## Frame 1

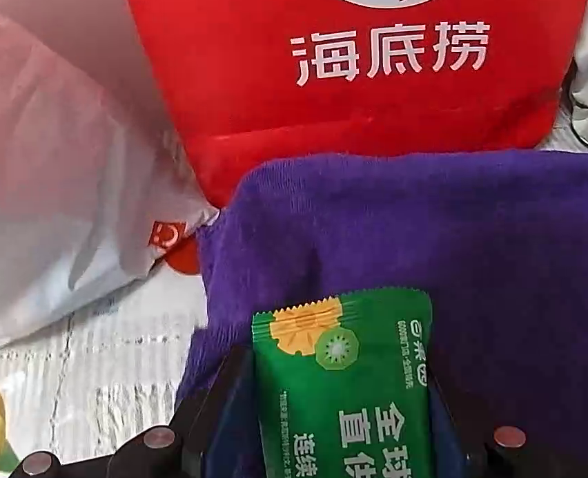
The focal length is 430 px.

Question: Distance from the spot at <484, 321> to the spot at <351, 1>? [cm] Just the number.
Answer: 15.8

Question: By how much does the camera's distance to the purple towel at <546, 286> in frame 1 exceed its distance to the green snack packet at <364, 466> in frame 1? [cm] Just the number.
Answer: 10.3

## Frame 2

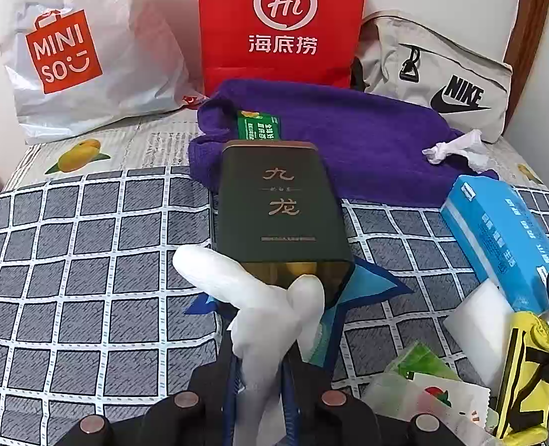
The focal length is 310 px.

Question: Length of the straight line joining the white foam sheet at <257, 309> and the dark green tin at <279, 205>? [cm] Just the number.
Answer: 9.5

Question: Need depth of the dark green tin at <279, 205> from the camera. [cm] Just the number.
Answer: 19.1

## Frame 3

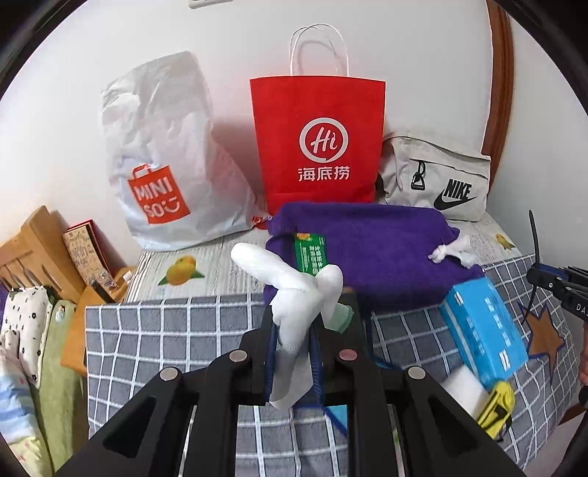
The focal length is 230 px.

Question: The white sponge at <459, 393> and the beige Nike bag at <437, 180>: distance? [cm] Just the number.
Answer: 40.5

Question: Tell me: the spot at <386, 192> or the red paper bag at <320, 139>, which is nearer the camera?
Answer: red paper bag at <320, 139>

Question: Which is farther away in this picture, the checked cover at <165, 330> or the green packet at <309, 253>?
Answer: green packet

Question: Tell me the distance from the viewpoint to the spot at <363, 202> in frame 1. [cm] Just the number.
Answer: 21.5

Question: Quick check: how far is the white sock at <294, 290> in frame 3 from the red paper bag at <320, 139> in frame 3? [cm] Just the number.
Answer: 32.6

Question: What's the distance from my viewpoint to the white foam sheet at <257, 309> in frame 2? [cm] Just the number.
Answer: 10.7

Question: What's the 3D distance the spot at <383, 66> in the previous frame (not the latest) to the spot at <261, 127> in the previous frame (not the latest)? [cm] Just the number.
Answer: 25.3

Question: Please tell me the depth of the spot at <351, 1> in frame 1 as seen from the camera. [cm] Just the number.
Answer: 16.0

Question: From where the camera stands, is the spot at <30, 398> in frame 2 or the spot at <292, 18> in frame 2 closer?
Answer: spot at <30, 398> in frame 2

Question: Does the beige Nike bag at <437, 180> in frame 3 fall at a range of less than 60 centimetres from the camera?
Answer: yes

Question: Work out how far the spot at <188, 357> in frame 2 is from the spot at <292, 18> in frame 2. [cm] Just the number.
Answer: 42.2

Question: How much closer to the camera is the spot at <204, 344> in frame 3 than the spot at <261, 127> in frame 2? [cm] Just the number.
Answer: 9.8

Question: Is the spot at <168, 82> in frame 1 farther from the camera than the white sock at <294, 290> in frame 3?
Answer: yes

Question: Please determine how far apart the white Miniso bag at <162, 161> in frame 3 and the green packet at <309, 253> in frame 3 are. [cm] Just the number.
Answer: 26.4

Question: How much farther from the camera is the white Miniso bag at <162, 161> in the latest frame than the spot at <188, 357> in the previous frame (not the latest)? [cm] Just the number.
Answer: 7.7

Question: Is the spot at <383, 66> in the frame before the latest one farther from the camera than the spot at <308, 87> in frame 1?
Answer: yes

